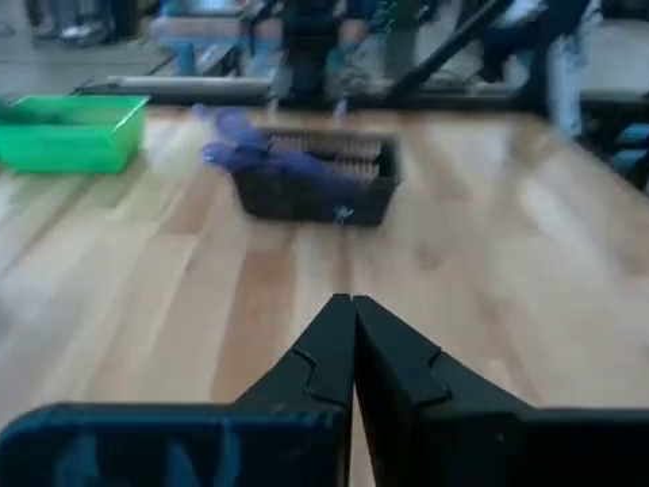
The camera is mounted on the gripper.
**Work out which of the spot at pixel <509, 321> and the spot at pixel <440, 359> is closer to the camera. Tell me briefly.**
It's the spot at pixel <440, 359>.

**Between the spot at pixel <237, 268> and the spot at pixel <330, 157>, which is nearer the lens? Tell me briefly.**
Closer: the spot at pixel <237, 268>

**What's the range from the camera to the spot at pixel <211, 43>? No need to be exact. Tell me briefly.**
1756 millimetres or so.

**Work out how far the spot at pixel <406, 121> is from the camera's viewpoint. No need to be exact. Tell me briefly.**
About 684 millimetres.

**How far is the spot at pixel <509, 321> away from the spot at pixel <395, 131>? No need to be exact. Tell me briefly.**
approx 395 millimetres

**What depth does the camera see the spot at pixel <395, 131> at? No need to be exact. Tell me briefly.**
Close to 639 millimetres.

